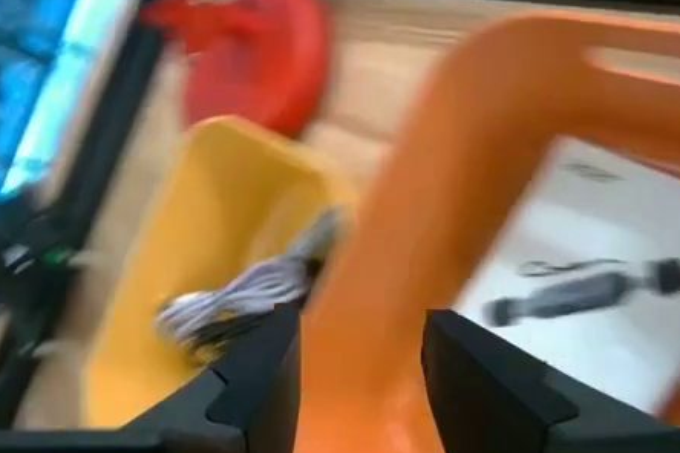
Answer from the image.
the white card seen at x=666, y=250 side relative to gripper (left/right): right
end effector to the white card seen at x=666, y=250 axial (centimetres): 7.7
